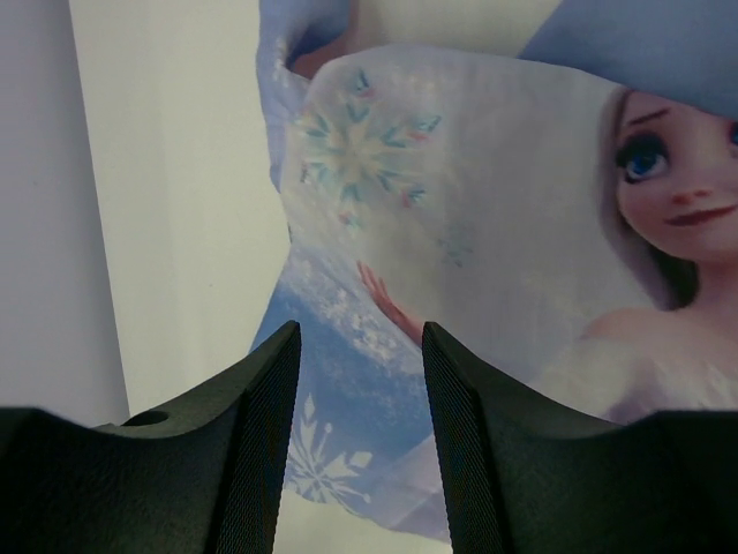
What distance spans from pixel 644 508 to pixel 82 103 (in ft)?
2.193

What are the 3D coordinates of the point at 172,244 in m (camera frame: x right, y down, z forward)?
(-0.195, -0.035, 0.446)

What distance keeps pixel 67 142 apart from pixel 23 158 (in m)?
0.050

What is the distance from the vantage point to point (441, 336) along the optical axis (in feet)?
0.436

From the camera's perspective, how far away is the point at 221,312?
1.352ft

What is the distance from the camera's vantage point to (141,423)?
2.84 inches

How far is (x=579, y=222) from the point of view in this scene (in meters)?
0.175

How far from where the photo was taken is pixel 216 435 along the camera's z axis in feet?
0.226

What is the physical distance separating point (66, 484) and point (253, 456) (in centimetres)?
5.2

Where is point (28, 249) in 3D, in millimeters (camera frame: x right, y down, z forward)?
(-399, -35, 522)

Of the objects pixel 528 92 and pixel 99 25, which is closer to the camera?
pixel 528 92

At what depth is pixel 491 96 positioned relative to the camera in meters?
0.176

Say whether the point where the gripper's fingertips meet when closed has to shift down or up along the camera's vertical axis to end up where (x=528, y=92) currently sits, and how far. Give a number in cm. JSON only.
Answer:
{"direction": "up", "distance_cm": 9.0}

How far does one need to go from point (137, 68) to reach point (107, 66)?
65 mm

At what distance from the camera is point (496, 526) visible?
0.241 feet

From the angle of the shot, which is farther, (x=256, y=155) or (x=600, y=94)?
(x=256, y=155)

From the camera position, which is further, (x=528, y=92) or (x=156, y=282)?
(x=156, y=282)

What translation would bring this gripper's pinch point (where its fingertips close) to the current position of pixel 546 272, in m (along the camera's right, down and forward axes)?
(0.073, -0.021, 0.030)

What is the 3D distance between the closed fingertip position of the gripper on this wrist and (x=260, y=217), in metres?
0.227

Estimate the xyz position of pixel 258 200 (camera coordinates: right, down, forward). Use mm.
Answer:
(-85, -61, 348)

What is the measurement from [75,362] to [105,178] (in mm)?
246

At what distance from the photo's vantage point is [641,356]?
6.44 inches

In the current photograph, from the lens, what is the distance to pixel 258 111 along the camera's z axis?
1.076ft

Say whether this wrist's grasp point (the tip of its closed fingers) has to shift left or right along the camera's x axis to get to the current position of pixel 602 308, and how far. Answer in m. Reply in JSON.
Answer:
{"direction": "right", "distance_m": 0.092}

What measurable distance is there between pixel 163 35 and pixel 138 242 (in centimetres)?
21.4

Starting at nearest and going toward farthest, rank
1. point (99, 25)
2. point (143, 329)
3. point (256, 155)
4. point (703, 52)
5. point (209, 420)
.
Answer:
point (209, 420), point (703, 52), point (256, 155), point (99, 25), point (143, 329)

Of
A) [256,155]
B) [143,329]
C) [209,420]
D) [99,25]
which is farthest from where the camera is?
[143,329]
